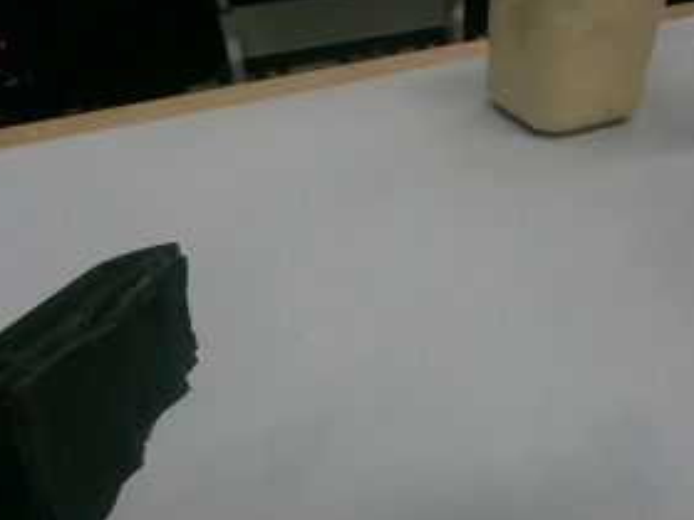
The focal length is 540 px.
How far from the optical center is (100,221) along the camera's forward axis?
11.61 inches

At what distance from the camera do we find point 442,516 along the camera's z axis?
0.153 metres

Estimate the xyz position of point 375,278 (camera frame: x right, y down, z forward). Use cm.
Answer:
(1.3, 0.8, 23.8)

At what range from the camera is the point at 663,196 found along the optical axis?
26.5 centimetres

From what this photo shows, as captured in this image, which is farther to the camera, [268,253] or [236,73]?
[236,73]

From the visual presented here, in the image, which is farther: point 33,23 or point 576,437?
point 33,23

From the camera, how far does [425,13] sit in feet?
5.835

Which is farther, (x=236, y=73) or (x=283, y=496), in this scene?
(x=236, y=73)

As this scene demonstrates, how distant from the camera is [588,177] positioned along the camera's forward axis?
0.936 feet

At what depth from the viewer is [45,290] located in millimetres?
253

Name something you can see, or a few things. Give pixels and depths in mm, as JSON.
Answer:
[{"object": "cream cup", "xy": [576, 30], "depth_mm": 279}]

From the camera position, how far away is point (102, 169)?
0.342 meters

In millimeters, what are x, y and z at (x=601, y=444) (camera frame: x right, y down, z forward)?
(80, 59, 163)

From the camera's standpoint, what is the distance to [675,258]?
0.227m

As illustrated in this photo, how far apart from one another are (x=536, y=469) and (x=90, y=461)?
0.435 ft

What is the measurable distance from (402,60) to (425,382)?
15.52 inches

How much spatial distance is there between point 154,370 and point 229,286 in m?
0.162
